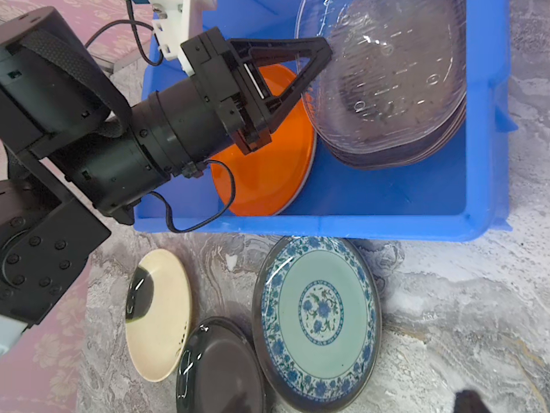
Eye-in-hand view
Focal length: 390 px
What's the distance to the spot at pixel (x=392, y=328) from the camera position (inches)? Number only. 12.3
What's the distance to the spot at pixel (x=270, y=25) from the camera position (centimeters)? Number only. 45.6
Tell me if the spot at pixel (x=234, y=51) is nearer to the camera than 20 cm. No
